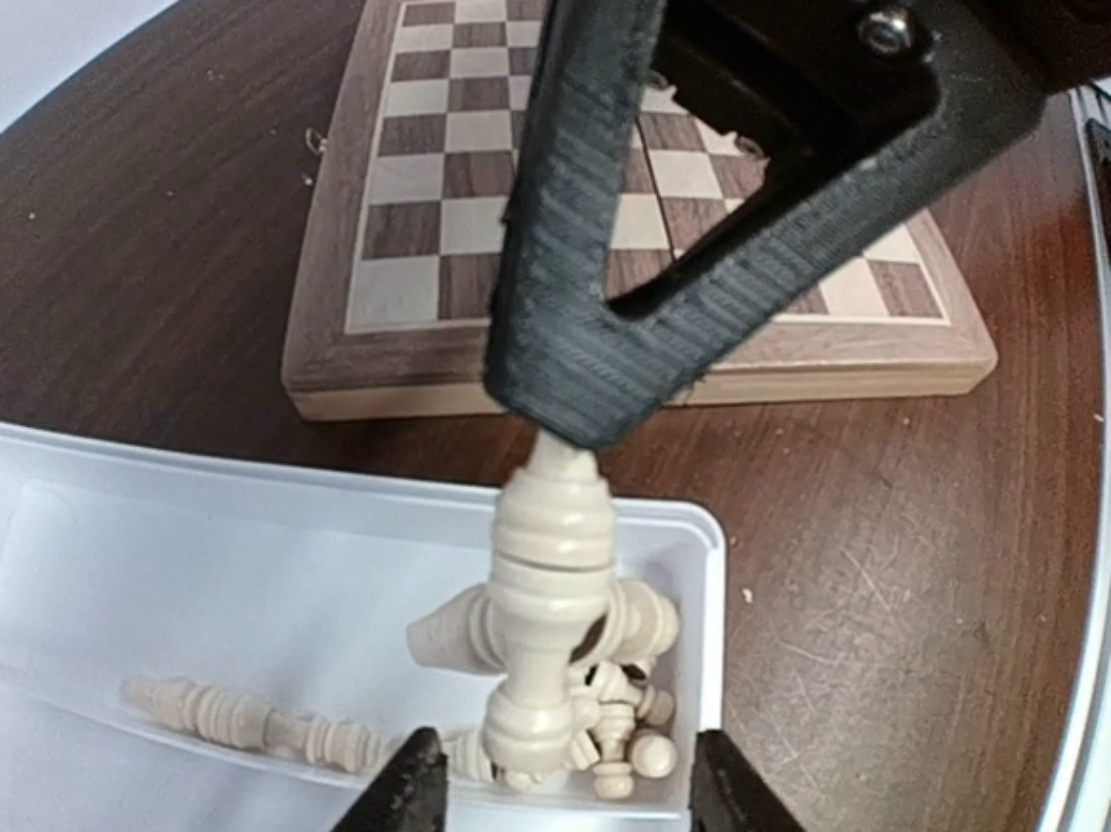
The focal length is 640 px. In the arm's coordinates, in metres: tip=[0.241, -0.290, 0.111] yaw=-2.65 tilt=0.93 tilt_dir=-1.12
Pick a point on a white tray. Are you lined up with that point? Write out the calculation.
White tray: pixel (98, 565)
Spot straight below the gripper: (570, 760)
Error right in the picture ≈ -0.167 m
Error up in the picture ≈ 0.048 m
Picture right, in the arm's axes = (cos(yaw), sin(yaw)) = (cos(-2.65), sin(-2.65)) = (-0.882, -0.472)
Picture up, in the arm's axes = (-sin(yaw), cos(yaw)) = (0.472, -0.882)
Move = error right × picture right + error up × picture up = -0.167 × (-0.882, -0.472) + 0.048 × (0.472, -0.882) = (0.170, 0.036) m
New position = tip + move = (0.241, -0.290) + (0.170, 0.036) = (0.411, -0.254) m
Length of the move = √(0.170² + 0.036²) = 0.174 m
Lined up (within 0.02 m)? 0.174 ≥ 0.02, so no
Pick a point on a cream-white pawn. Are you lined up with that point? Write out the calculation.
Cream-white pawn: pixel (653, 752)
Spot straight below the gripper: (570, 760)
Error right in the picture ≈ 0.026 m
Error up in the picture ≈ 0.001 m
Picture right, in the arm's axes = (cos(yaw), sin(yaw)) = (cos(-2.65), sin(-2.65)) = (-0.882, -0.472)
Picture up, in the arm's axes = (-sin(yaw), cos(yaw)) = (0.472, -0.882)
Move = error right × picture right + error up × picture up = 0.026 × (-0.882, -0.472) + 0.001 × (0.472, -0.882) = (-0.022, -0.013) m
New position = tip + move = (0.241, -0.290) + (-0.022, -0.013) = (0.219, -0.303) m
Length of the move = √((-0.022)² + (-0.013)²) = 0.026 m
Lined up (within 0.02 m)? 0.026 ≥ 0.02, so no
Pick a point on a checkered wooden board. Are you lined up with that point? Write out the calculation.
Checkered wooden board: pixel (399, 264)
Spot straight below the gripper: (570, 760)
Error right in the picture ≈ -0.060 m
Error up in the picture ≈ 0.165 m
Picture right, in the arm's axes = (cos(yaw), sin(yaw)) = (cos(-2.65), sin(-2.65)) = (-0.882, -0.472)
Picture up, in the arm's axes = (-sin(yaw), cos(yaw)) = (0.472, -0.882)
Move = error right × picture right + error up × picture up = -0.060 × (-0.882, -0.472) + 0.165 × (0.472, -0.882) = (0.131, -0.117) m
New position = tip + move = (0.241, -0.290) + (0.131, -0.117) = (0.372, -0.407) m
Length of the move = √(0.131² + (-0.117)²) = 0.176 m
Lined up (within 0.02 m)? 0.176 ≥ 0.02, so no
